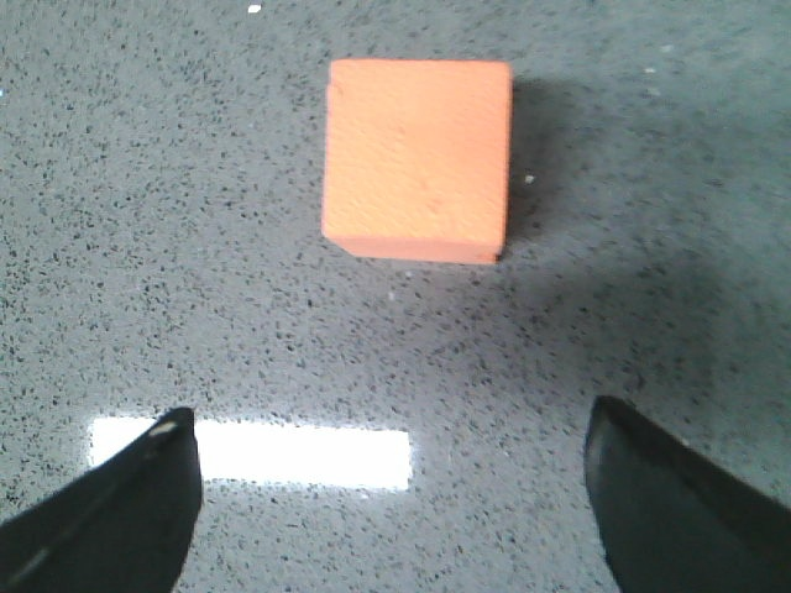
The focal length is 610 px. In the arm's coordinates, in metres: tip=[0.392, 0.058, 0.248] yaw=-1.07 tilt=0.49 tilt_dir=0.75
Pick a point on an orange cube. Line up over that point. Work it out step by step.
Orange cube: pixel (418, 129)
Where the gripper would land: (448, 394)
Offset right in the image ≈ -0.004 m
Offset up in the image ≈ 0.091 m
Image right, in the arm's axes = (cos(yaw), sin(yaw)) = (cos(-1.07), sin(-1.07)) = (0.480, -0.877)
Image up, in the arm's axes = (-sin(yaw), cos(yaw)) = (0.877, 0.480)
Move = offset right × image right + offset up × image up = -0.004 × (0.480, -0.877) + 0.091 × (0.877, 0.480) = (0.078, 0.047) m
New position = tip + move = (0.392, 0.058) + (0.078, 0.047) = (0.470, 0.105) m
Length of the move = √(0.078² + 0.047²) = 0.091 m
Lined up already (within 0.02 m)? 0.091 ≥ 0.02, so no
